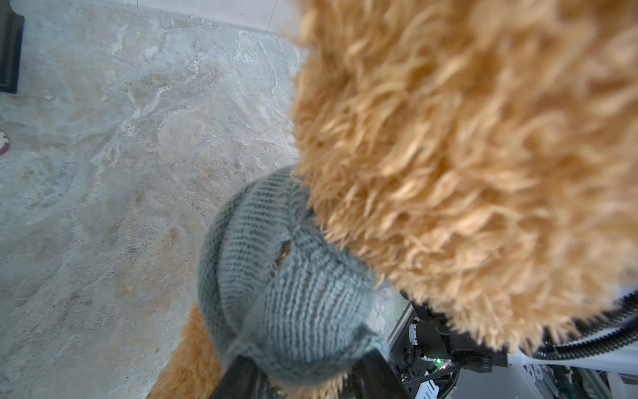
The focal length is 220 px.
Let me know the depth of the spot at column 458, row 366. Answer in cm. ~34 cm.
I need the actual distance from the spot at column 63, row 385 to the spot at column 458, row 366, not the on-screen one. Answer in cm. ~48 cm.
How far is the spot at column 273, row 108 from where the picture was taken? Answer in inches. ~19 in.
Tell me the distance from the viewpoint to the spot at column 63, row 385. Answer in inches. ~8 in.
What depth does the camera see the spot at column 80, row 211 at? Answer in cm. ~25 cm.
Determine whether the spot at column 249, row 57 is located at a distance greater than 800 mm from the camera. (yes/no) No.
